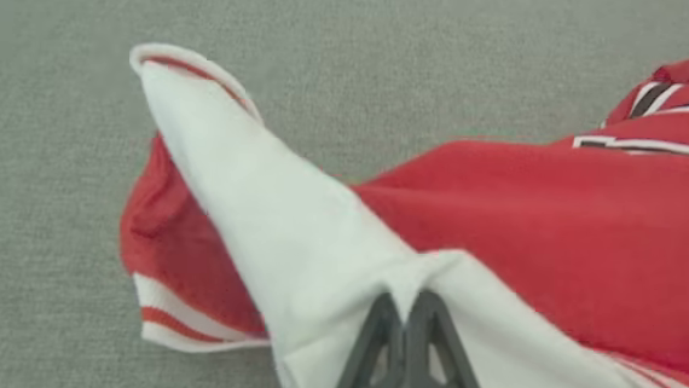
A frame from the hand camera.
Is it point column 337, row 220 or point column 391, row 117 that's closer to the camera?
A: point column 391, row 117
B: point column 337, row 220
B

Give me the depth of point column 345, row 17.
A: 278 millimeters
B: 528 millimeters
A

I'm trying to figure out if point column 414, row 284 or point column 655, row 209 is closer to the camera. Which?
A: point column 414, row 284
B: point column 655, row 209
A

Taking the white sleeve at column 279, row 215 as the closer one, how much farther is point column 592, row 93?
A: 128 millimeters
B: 75 millimeters
C: 44 millimeters
D: 26 millimeters
A

is point column 68, row 142 further away than 100 millimeters from cam
A: No
B: Yes
B

